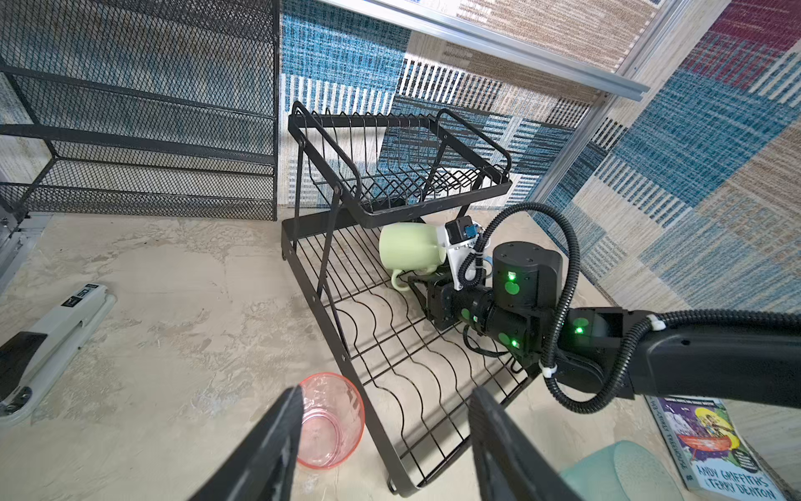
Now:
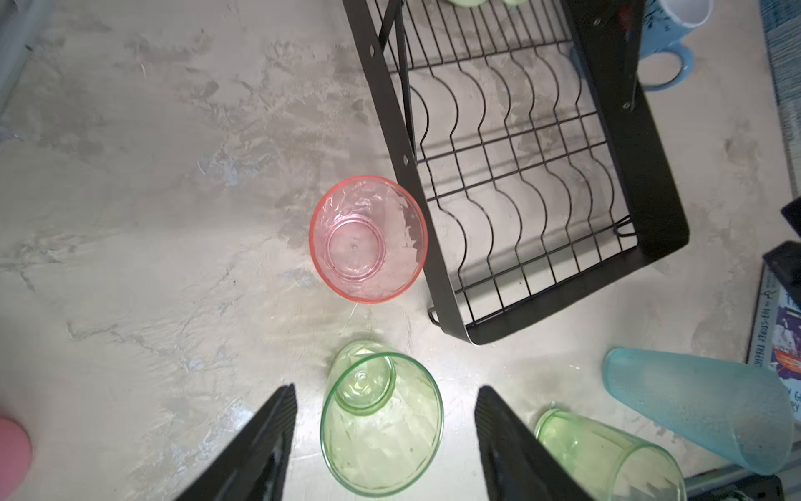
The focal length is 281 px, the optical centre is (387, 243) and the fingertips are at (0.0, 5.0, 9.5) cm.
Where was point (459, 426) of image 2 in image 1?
out of view
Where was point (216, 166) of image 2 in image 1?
[205, 399]
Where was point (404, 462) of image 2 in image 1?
out of view
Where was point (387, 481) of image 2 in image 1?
out of view
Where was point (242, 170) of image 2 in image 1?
[225, 398]
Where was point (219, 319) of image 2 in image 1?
out of view
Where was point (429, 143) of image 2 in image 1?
[360, 343]
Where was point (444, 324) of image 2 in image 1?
[400, 489]
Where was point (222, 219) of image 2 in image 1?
[206, 443]
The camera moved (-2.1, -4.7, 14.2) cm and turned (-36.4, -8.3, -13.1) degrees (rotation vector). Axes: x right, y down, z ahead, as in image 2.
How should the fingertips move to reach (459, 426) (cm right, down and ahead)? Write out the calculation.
Same point in image 1: out of view, so can't triangulate
Depth by eye ≈ 28.9 cm
Right of the camera ≈ 7.5 cm
Down from the camera ≈ 17.6 cm
From the fingertips = (right, down, depth) − fingertips = (7.5, 17.6, 28.9) − (0.0, 5.0, 9.5) = (7.5, 12.6, 19.4) cm
Between the fingers? no
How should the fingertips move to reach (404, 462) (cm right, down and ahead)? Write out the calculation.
Same point in image 1: out of view, so can't triangulate
Depth by eye ≈ 19.7 cm
Right of the camera ≈ 1.2 cm
Down from the camera ≈ 14.4 cm
From the fingertips = (right, down, depth) − fingertips = (1.2, 14.4, 19.7) − (0.0, 5.0, 9.5) = (1.2, 9.4, 10.2) cm
Between the fingers? no
